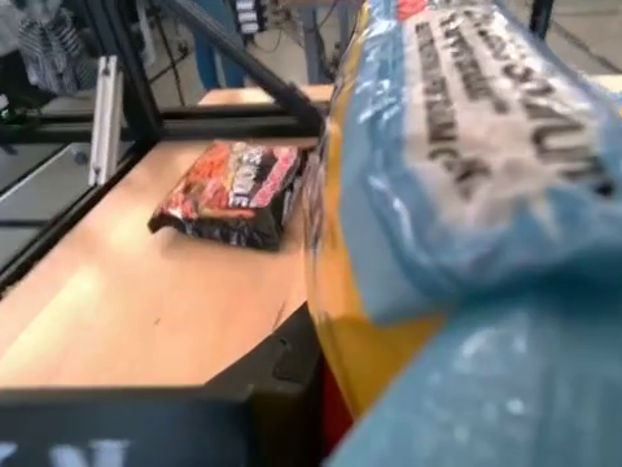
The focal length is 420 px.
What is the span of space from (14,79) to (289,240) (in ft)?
1.68

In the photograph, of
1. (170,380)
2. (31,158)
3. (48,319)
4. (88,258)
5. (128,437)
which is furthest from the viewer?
(31,158)

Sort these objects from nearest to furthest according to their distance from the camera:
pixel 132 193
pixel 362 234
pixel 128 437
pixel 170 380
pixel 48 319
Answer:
1. pixel 128 437
2. pixel 362 234
3. pixel 170 380
4. pixel 48 319
5. pixel 132 193

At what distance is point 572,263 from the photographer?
0.04 m

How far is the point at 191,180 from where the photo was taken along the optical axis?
0.39 metres

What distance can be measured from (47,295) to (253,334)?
0.18 m

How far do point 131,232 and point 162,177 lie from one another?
0.10 meters

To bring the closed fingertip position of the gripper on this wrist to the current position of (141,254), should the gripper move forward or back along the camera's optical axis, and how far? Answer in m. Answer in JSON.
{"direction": "forward", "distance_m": 0.265}

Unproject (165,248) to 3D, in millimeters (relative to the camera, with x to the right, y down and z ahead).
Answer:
(-125, 13, 376)

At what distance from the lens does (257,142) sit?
531 mm

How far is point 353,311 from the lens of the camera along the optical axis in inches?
2.45

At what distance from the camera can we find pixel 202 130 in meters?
0.55

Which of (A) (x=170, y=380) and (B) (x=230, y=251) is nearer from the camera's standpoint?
(A) (x=170, y=380)

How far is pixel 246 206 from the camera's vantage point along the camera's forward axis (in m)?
0.36

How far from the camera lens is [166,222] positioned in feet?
1.23

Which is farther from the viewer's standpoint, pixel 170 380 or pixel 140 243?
pixel 140 243

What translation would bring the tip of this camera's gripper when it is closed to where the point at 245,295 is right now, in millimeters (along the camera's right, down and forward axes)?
(-68, 27, 210)

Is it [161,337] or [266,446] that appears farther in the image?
[161,337]

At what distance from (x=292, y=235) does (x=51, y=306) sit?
0.627 feet

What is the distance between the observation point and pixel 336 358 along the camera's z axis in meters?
0.07

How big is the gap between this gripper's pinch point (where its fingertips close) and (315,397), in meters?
0.05

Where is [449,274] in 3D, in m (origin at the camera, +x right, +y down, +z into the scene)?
(0.017, 0.005, 0.050)

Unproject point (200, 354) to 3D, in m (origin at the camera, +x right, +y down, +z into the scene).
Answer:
(-0.071, 0.078, 0.279)

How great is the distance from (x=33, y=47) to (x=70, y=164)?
2.013ft

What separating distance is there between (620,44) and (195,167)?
14.486ft

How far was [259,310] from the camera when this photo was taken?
30.4 centimetres

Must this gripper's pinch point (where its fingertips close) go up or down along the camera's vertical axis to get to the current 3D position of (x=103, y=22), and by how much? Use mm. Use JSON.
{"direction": "up", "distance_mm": 249}
